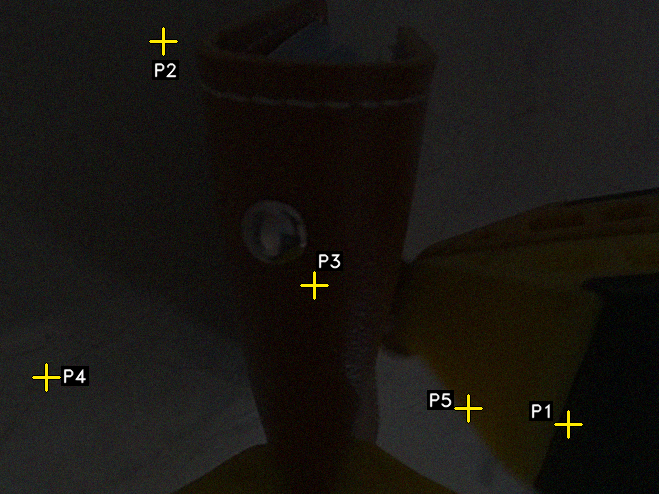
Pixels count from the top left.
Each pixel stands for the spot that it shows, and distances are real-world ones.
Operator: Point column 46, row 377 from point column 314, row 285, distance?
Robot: 2.8 inches
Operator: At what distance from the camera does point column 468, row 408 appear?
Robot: 3.7 inches
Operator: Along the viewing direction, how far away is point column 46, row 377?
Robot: 4.1 inches
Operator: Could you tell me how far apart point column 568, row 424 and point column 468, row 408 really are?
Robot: 0.7 inches
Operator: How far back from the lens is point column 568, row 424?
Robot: 3.3 inches
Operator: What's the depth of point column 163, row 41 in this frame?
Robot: 3.8 inches
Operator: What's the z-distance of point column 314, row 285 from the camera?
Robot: 2.4 inches
